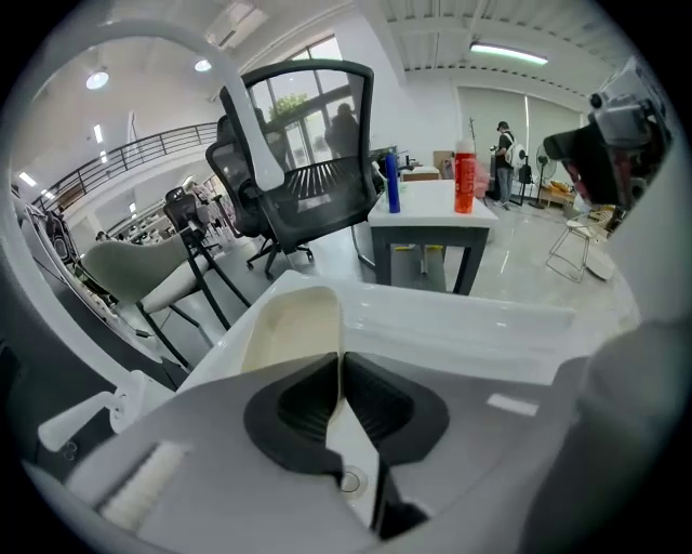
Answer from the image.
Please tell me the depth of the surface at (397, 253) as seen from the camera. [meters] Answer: about 0.932 meters
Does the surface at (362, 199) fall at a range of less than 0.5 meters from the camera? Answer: no
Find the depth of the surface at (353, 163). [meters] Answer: about 0.591 meters
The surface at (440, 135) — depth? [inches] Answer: about 107.3 inches
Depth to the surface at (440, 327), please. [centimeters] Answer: about 16.8 centimeters
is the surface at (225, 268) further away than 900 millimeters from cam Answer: yes
